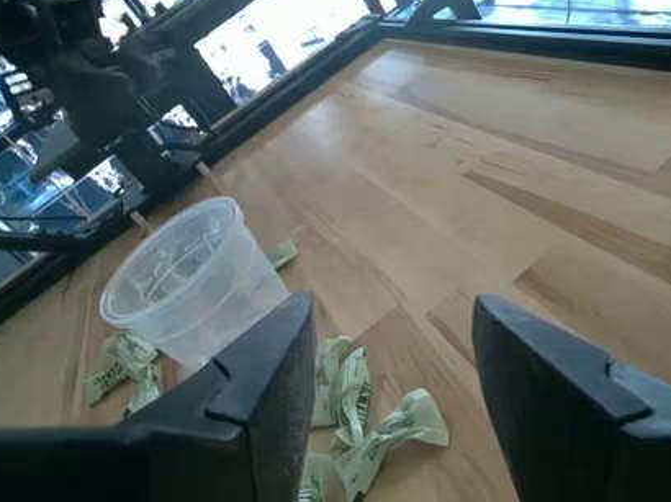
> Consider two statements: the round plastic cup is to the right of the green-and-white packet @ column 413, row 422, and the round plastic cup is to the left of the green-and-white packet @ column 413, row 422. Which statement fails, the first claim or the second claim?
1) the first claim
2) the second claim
1
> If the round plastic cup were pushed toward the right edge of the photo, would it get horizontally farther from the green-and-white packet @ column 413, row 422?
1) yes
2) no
2
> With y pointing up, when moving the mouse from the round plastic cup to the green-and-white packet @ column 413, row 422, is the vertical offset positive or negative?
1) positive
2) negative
2
